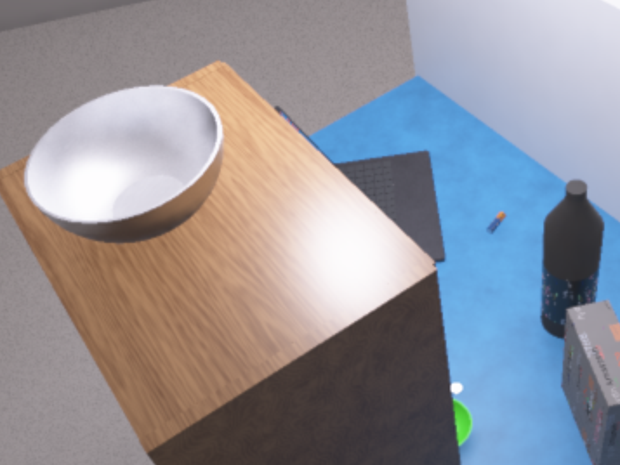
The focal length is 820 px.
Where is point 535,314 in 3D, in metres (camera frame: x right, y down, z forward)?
(0.387, 0.140, 1.370)

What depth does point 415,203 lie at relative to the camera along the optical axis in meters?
1.59

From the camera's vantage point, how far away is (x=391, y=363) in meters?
0.75

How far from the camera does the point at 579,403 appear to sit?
116.7 centimetres

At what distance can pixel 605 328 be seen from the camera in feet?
3.56

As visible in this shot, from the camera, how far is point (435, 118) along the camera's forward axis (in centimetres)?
176.6

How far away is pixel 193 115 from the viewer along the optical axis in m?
0.83

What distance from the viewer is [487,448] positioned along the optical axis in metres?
1.22

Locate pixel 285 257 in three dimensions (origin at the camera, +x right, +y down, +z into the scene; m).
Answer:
(-0.021, 0.023, 0.744)

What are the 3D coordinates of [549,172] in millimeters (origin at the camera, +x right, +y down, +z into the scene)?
(472, -119, 1591)

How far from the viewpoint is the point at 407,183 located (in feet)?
5.36

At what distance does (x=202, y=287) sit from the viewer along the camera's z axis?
739 millimetres
